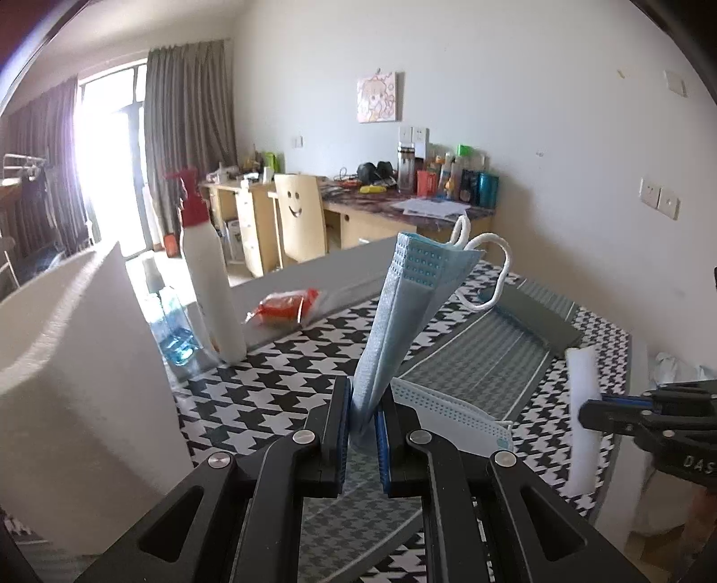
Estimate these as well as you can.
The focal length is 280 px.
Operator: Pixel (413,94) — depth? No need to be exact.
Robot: 103 cm
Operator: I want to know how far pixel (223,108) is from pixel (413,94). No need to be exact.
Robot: 284 cm
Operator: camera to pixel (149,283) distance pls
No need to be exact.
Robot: 22 cm
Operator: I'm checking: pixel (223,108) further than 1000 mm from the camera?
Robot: yes
